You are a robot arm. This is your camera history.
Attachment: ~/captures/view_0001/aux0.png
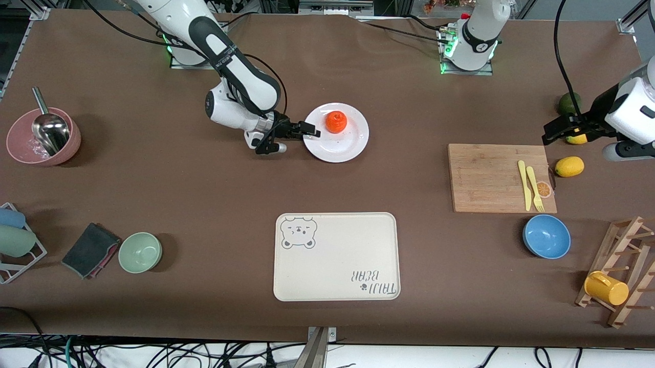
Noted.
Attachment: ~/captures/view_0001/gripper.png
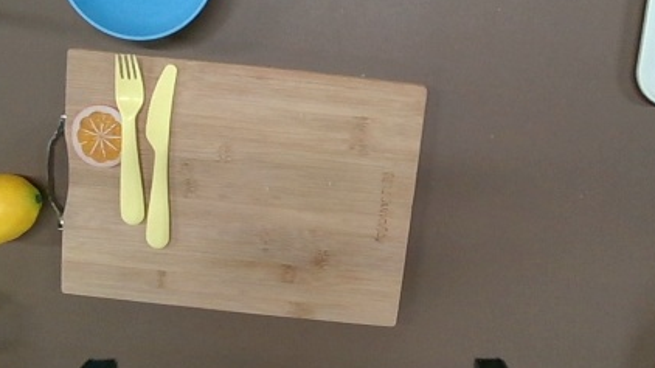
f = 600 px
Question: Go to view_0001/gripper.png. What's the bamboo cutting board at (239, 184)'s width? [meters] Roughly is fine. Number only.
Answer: 0.33

